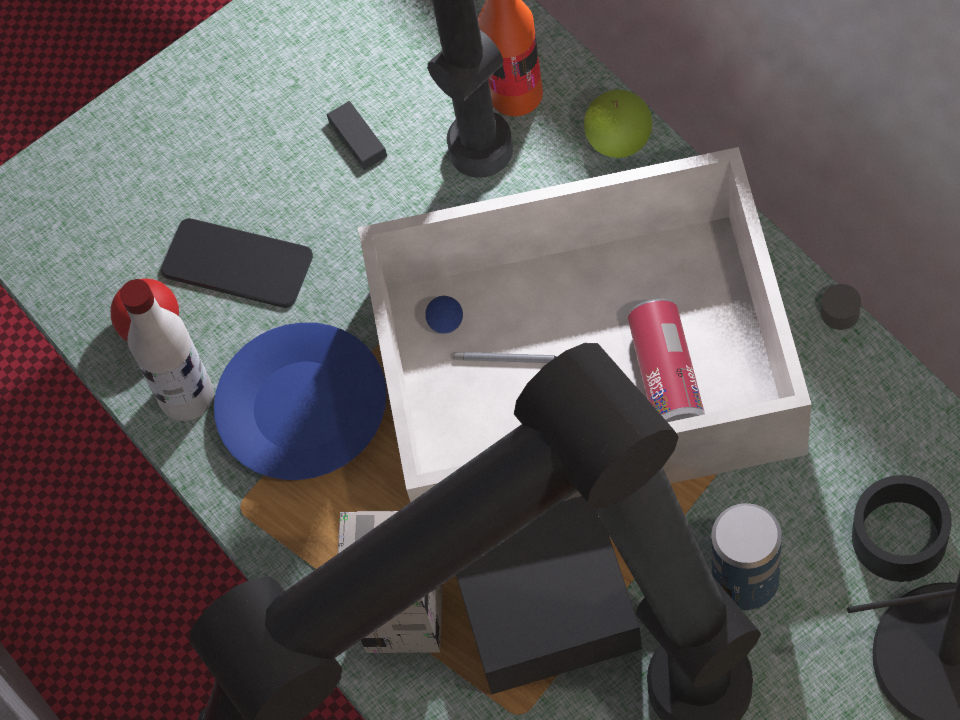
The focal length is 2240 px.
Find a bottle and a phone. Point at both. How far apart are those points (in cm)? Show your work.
Bottle: pixel (166, 355), depth ≈ 223.4 cm
Phone: pixel (237, 262), depth ≈ 243.1 cm
Offset in the image plane ≈ 11.3 cm
Depth offset = 243.1 - 223.4 = 19.7 cm
Straight-line distance = √(offset in the image plane² + depth offset²) = √(11.3² + 19.7²) = 22.7 cm
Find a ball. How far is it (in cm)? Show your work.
Pixel: (444, 314)
Edges: (425, 315), (462, 315)
Apparent size = 462 - 425 = 37 px
Physical size ≈ 3.9 cm
Distance = focal length · physical size / apparent size = 2240 · 3.9 / 37 = 236.1 cm
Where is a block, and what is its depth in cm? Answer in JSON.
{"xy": [356, 135], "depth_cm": 247.7}
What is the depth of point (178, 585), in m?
3.097
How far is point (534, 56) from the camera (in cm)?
241.5
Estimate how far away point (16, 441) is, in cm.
322.1
